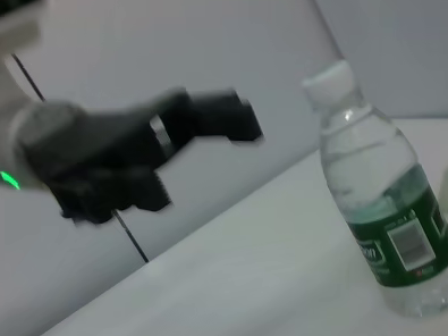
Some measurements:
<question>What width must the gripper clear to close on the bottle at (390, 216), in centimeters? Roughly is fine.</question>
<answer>Approximately 6 cm.</answer>
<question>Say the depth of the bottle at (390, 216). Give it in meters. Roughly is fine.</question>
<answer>The depth is 0.43 m.</answer>
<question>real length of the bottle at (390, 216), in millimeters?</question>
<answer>174 mm or so.</answer>
